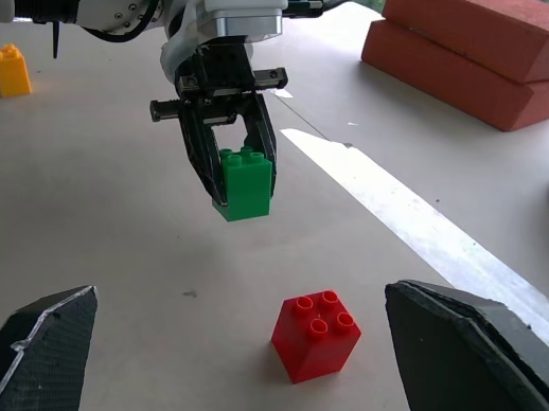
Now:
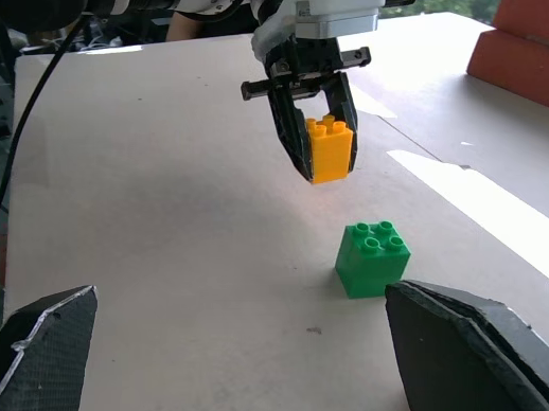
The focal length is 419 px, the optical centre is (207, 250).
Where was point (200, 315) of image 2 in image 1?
[78, 285]
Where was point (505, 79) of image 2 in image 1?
[392, 67]
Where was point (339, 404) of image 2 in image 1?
[204, 362]
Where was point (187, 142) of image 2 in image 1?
[83, 117]
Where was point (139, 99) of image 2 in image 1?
[38, 72]
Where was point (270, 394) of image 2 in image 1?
[139, 357]
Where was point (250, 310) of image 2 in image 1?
[128, 279]
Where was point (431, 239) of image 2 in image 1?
[309, 210]
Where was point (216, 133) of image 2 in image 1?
[115, 109]
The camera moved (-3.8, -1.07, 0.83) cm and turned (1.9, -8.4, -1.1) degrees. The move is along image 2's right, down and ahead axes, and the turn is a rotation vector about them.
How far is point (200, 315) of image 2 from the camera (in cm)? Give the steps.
Match in image 1: (78, 285)
Lens distortion: small
With the camera's turn undone = (78, 285) rotated by (-1.9, 8.4, 1.1) degrees = (142, 296)
Shift in x = 142 - 200 = -58 px
Pixels from centre = 142 - 207 = -65 px
Depth = (focal length · move right - pixels from centre · move ahead) / shift = (419 · (-3.8) - (-65) · 0.83) / (-58) = (-1592.2 - (-53.95)) / (-58) = -1538.25 / (-58) = 26.5 cm
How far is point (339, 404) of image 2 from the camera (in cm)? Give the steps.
Match in image 1: (204, 362)
Lens distortion: small
With the camera's turn undone = (204, 362) rotated by (-1.9, 8.4, 1.1) degrees = (264, 379)
Shift in x = 264 - 339 = -75 px
Pixels from centre = 264 - 207 = 57 px
Depth = (focal length · move right - pixels from centre · move ahead) / shift = (419 · (-3.8) - 57 · 0.83) / (-75) = (-1592.2 - 47.31) / (-75) = -1639.51 / (-75) = 21.9 cm
